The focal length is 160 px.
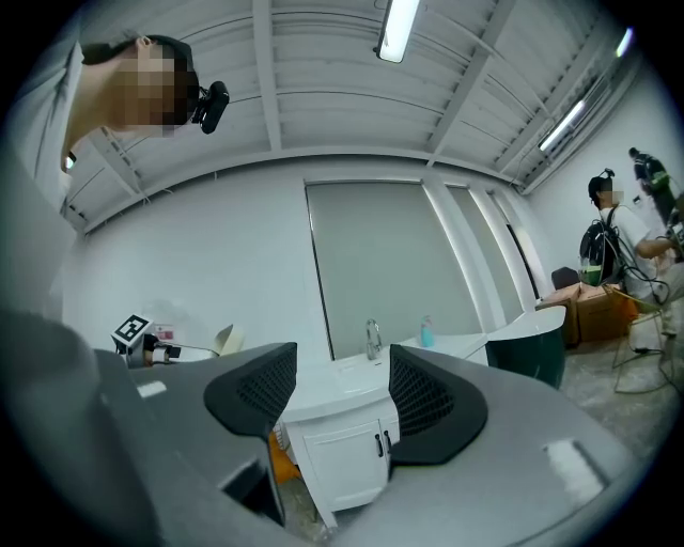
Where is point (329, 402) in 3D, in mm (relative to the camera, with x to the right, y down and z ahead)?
(-46, 447, 453)

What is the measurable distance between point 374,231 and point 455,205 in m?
1.15

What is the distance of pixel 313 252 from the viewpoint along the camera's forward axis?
1347 millimetres

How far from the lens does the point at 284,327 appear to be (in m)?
1.01

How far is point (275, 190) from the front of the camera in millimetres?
1393

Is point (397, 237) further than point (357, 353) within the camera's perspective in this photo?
Yes

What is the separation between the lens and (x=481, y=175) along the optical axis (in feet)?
6.88

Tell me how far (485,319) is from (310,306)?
172.5 centimetres

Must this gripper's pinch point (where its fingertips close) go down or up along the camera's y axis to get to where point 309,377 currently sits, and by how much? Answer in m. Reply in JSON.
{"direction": "down", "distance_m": 0.523}

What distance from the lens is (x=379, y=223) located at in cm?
159.0

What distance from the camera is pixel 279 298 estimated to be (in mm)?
1068

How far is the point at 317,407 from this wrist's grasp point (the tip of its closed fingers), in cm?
53.2

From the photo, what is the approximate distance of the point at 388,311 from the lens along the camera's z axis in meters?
1.28

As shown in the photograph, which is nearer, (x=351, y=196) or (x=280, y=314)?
(x=280, y=314)

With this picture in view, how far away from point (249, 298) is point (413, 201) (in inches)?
78.31

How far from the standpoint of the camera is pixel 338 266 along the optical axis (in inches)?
53.58

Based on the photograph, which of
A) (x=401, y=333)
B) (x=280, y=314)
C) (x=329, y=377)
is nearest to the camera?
(x=329, y=377)

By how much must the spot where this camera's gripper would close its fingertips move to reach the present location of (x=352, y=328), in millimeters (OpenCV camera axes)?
(75, 400, 1087)

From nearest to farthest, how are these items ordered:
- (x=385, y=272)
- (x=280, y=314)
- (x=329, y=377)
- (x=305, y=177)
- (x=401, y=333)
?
(x=329, y=377), (x=280, y=314), (x=401, y=333), (x=385, y=272), (x=305, y=177)

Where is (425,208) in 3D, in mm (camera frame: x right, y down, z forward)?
(1015, -746, 1792)

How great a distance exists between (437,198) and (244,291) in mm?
2282

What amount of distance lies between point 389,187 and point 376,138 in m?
0.61

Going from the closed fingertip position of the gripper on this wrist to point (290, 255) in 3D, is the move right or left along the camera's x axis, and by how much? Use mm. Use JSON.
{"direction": "left", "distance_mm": 395}

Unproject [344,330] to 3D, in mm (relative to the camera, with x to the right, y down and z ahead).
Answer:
(11, 465, 1181)

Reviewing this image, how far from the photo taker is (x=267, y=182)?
142.5 centimetres

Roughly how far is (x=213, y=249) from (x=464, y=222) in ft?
8.38
